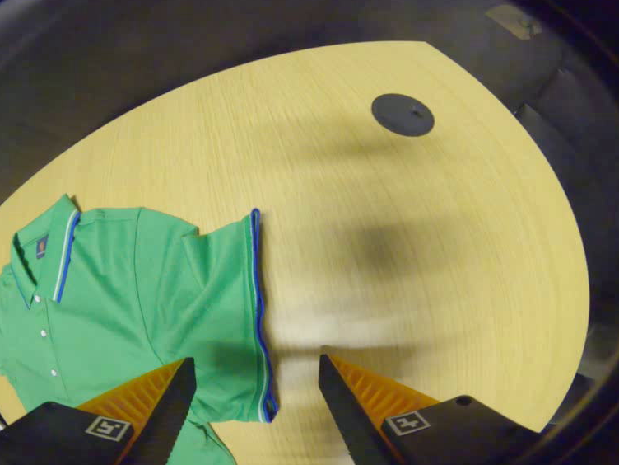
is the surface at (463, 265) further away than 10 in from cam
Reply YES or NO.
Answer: NO
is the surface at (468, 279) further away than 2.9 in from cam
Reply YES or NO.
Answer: YES
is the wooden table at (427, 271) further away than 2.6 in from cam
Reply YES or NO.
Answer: YES
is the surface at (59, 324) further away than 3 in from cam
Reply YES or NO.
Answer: YES
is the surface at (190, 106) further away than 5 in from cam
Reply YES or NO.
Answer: YES
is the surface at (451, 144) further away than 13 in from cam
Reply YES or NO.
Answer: NO
